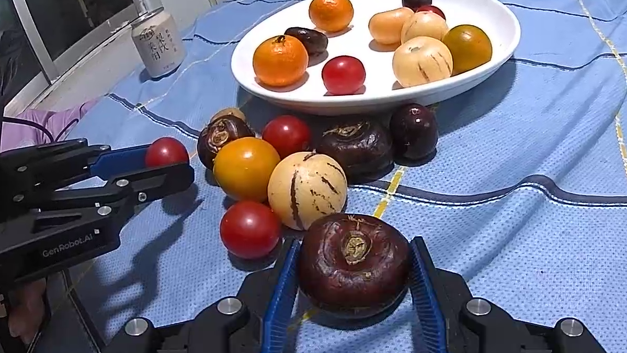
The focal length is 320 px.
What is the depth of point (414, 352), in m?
0.109
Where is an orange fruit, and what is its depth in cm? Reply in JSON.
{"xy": [279, 61], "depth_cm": 23.7}
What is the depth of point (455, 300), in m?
0.080
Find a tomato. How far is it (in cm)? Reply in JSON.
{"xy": [250, 229], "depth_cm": 14.2}
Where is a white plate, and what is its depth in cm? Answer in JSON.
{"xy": [465, 7], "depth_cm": 29.5}
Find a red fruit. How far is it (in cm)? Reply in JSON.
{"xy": [288, 134], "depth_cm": 18.8}
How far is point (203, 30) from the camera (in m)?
0.466
